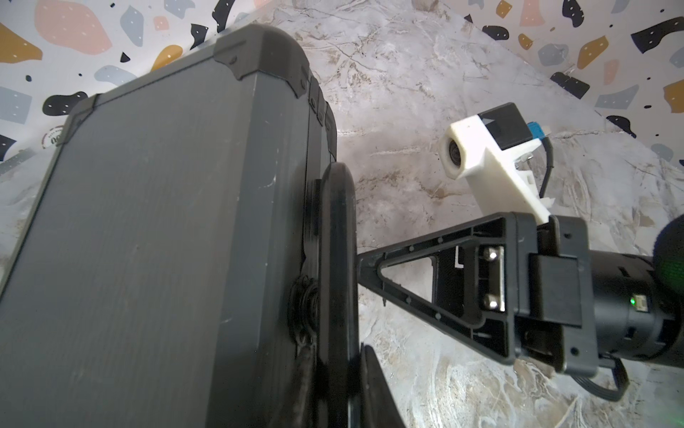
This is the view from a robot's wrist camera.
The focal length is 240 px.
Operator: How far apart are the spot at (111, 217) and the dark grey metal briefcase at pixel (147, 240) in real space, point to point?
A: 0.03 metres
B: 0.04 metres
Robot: B
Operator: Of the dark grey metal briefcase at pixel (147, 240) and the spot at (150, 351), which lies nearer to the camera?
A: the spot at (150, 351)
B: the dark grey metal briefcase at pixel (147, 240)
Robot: A
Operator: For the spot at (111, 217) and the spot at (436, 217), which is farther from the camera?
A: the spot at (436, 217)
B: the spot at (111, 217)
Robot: A
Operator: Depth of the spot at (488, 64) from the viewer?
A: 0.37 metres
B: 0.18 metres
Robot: A
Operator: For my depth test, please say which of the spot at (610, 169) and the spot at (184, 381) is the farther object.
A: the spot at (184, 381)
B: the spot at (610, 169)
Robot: B
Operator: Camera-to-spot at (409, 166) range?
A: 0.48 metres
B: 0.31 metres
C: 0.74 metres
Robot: B
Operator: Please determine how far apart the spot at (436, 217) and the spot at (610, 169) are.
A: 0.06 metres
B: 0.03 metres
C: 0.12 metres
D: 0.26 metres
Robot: D
